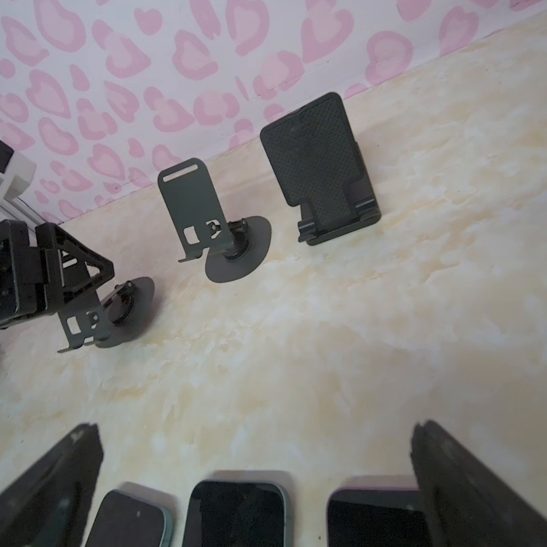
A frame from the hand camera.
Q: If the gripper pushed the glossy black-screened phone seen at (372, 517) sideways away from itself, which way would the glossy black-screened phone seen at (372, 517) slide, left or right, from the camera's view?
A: right
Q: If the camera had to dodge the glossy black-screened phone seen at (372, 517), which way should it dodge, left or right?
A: left
